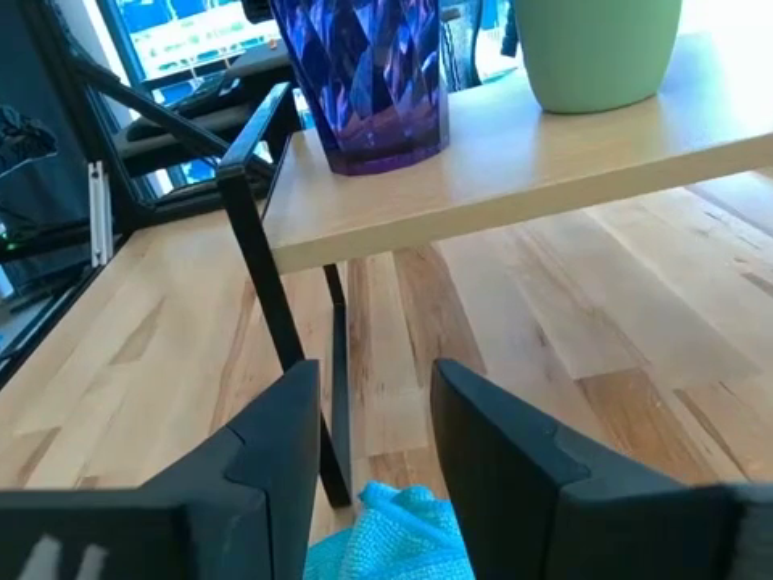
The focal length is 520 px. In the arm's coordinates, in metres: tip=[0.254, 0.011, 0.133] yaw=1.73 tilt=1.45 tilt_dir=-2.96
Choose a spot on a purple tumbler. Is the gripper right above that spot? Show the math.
Purple tumbler: at (363, 42)
Going straight down, the gripper lands: below the picture
Gap right in the picture ≈ 0.016 m
Gap up in the picture ≈ 0.149 m
Picture right, in the arm's axes = (cos(yaw), sin(yaw)) = (cos(1.73), sin(1.73)) = (-0.159, 0.987)
Picture up, in the arm's axes = (-sin(yaw), cos(yaw)) = (-0.987, -0.159)
Move = gap right × picture right + gap up × picture up = 0.016 × (-0.159, 0.987) + 0.149 × (-0.987, -0.159) = (-0.150, -0.008) m
New position = tip + move = (0.254, 0.011) + (-0.150, -0.008) = (0.104, 0.003) m
Length of the move = √((-0.150)² + (-0.008)²) = 0.150 m
Lined up (within 0.02 m)? 0.150 ≥ 0.02, so no
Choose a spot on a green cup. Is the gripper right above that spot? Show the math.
Green cup: at (596, 41)
Going straight down, the gripper lands: below the picture
Gap right in the picture ≈ 0.113 m
Gap up in the picture ≈ 0.154 m
Picture right, in the arm's axes = (cos(yaw), sin(yaw)) = (cos(1.73), sin(1.73)) = (-0.159, 0.987)
Picture up, in the arm's axes = (-sin(yaw), cos(yaw)) = (-0.987, -0.159)
Move = gap right × picture right + gap up × picture up = 0.113 × (-0.159, 0.987) + 0.154 × (-0.987, -0.159) = (-0.170, 0.087) m
New position = tip + move = (0.254, 0.011) + (-0.170, 0.087) = (0.084, 0.098) m
Length of the move = √((-0.170)² + 0.087²) = 0.191 m
Lined up (within 0.02 m)? 0.191 ≥ 0.02, so no
